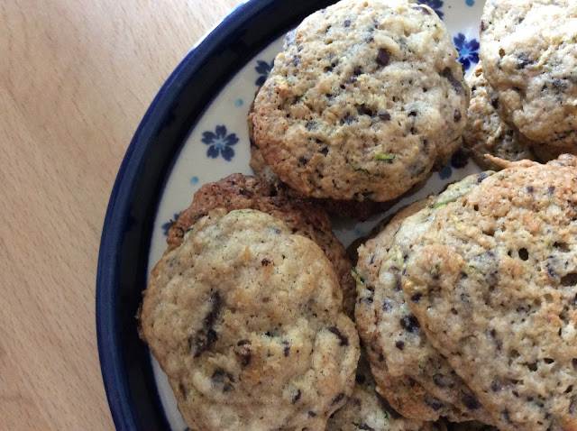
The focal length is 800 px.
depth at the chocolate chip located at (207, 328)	23.5 cm
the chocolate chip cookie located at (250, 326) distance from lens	23.2 cm
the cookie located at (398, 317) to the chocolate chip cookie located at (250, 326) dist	4.3 cm
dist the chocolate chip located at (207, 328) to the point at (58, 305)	7.7 cm
